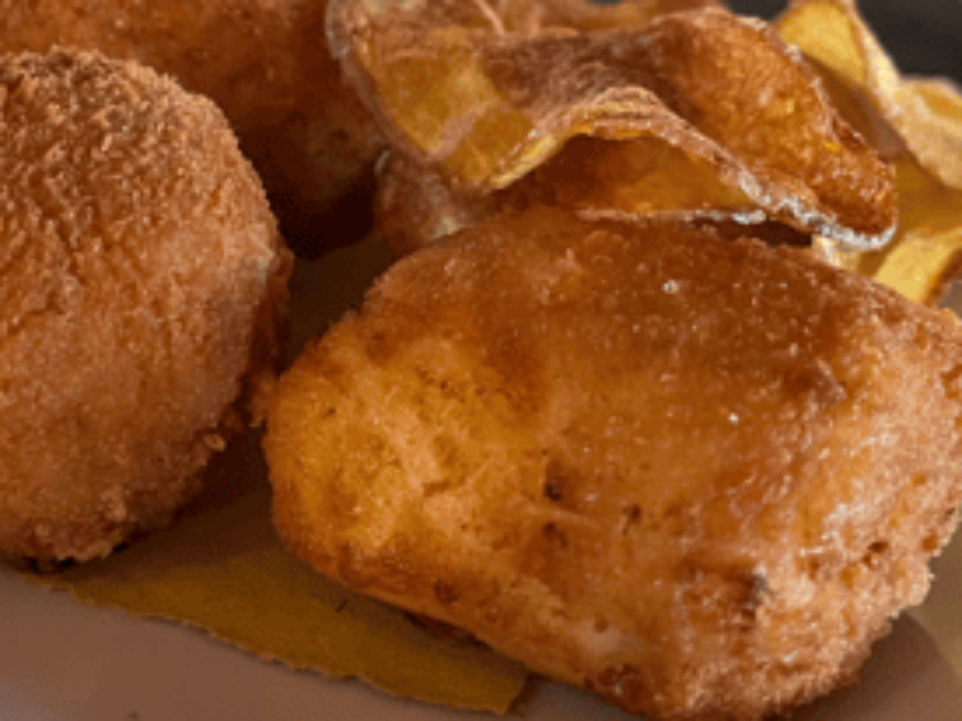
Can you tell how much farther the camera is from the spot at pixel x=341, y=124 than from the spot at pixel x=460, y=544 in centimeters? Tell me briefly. Roughly 5.1 cm farther from the camera.
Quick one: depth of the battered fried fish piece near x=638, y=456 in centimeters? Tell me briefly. It's roughly 19.7 cm from the lens.
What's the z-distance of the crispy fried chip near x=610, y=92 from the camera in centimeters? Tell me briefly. Somewhere near 21.6 cm.
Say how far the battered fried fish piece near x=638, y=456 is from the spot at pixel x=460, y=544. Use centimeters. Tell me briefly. That's roughly 1.9 cm.
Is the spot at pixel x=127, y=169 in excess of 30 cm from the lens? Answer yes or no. no
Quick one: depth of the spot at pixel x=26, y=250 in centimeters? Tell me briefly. The spot at pixel x=26, y=250 sits about 20.5 cm away.
